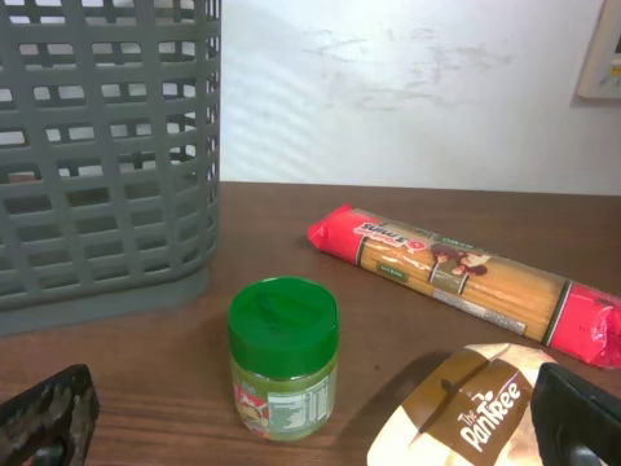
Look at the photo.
Do you think point column 426, row 175 or point column 549, row 348 is closer to the camera?
Options: point column 549, row 348 | point column 426, row 175

point column 549, row 348

So how far away from us is point column 44, row 291 in this picture?
Options: 164.5cm | 32.8cm | 56.2cm | 96.1cm

32.8cm

Point column 465, row 196 — depth?
Options: 60.1cm | 131.2cm

60.1cm

